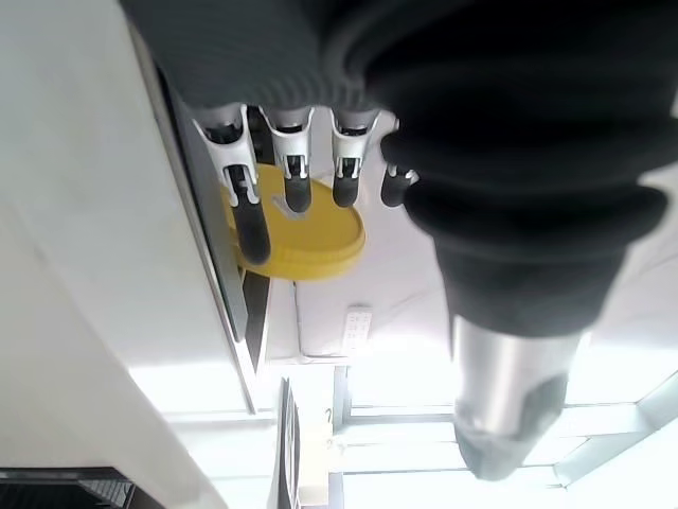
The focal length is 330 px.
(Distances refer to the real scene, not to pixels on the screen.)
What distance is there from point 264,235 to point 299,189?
1.57 inches

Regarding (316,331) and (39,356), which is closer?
(39,356)

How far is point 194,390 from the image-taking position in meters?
0.193

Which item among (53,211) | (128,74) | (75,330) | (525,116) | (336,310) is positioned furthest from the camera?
(336,310)

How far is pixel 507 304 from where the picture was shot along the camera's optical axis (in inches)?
2.36

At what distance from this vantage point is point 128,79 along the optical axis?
0.087m

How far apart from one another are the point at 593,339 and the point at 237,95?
54.46 inches

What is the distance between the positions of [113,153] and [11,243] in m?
0.058

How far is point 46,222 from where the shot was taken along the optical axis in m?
0.111

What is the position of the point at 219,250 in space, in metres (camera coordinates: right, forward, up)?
(-0.062, 0.162, 0.011)

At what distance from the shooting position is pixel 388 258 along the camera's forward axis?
832 millimetres

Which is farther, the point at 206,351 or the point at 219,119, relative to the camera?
the point at 206,351

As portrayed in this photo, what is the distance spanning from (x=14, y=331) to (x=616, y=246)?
218 millimetres

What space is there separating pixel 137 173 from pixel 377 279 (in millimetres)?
791

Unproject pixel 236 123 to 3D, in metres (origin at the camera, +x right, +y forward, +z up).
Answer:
(-0.033, 0.101, 0.045)

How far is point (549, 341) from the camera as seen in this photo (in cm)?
6.3

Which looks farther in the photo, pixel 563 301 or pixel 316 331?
pixel 316 331

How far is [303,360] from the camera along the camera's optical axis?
3.567 ft

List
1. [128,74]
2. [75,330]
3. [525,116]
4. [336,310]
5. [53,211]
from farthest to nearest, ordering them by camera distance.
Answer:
1. [336,310]
2. [75,330]
3. [53,211]
4. [128,74]
5. [525,116]

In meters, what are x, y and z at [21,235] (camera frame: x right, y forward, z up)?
(-0.112, 0.114, 0.013)

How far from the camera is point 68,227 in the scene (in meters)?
0.113

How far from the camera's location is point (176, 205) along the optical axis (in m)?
0.113

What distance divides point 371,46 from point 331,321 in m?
0.949
